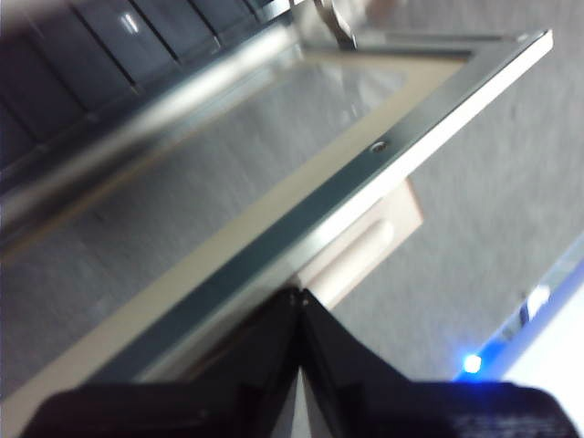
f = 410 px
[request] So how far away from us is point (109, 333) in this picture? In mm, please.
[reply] About 141 millimeters.
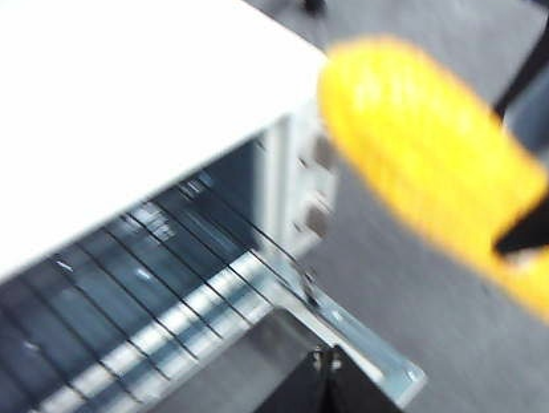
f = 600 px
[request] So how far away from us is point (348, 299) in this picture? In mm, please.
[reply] About 546 millimeters.
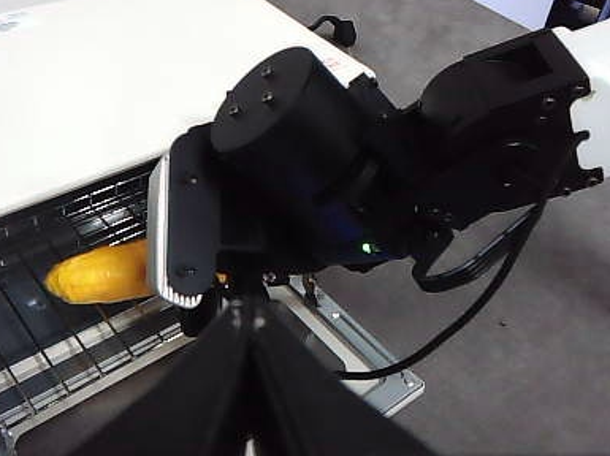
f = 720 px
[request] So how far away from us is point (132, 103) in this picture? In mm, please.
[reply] About 452 millimeters.
